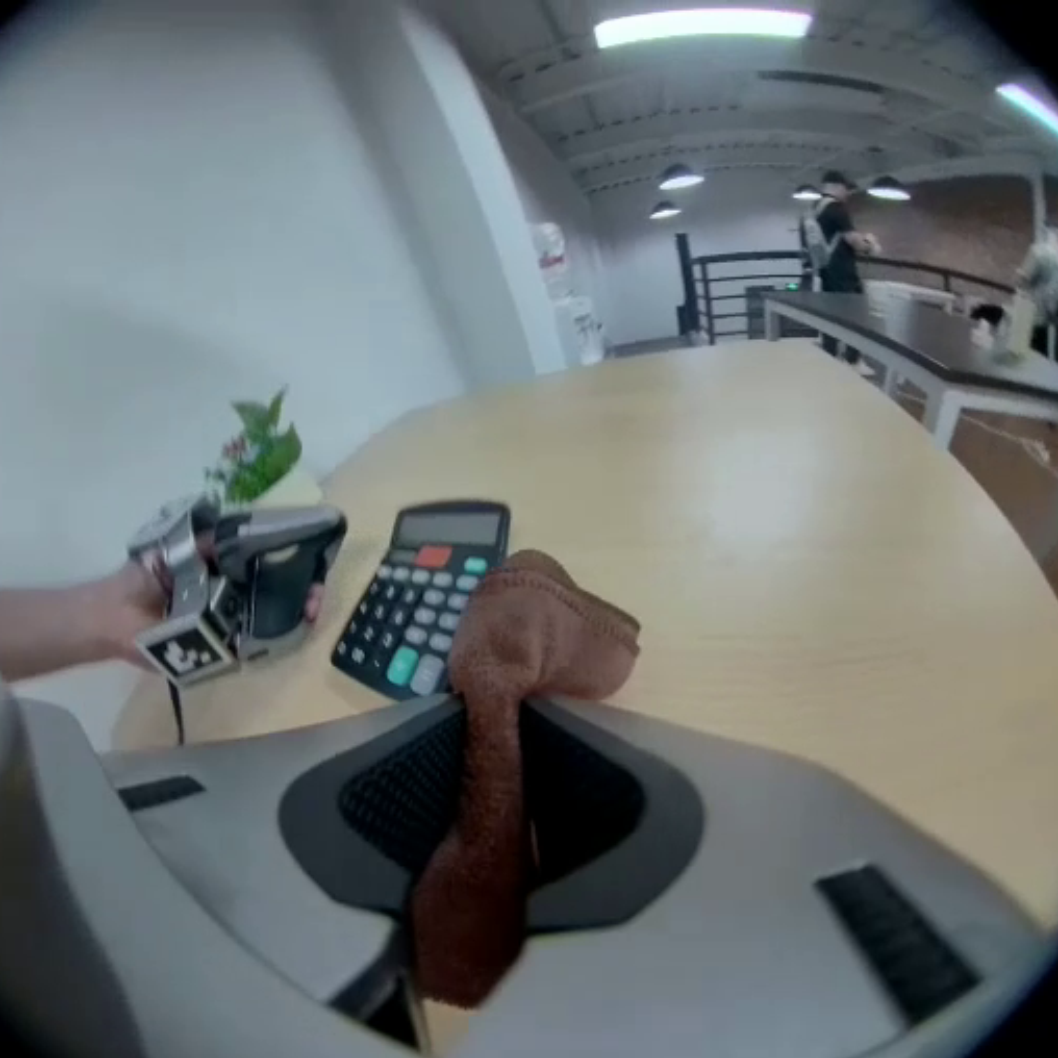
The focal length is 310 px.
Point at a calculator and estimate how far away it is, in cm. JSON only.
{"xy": [392, 646], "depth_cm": 19.4}
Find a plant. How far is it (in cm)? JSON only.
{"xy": [259, 457], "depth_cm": 42.8}
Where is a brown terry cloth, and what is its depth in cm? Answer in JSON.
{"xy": [536, 634], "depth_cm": 11.1}
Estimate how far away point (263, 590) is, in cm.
21.8
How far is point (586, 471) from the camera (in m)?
0.310
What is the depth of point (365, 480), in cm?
53.6
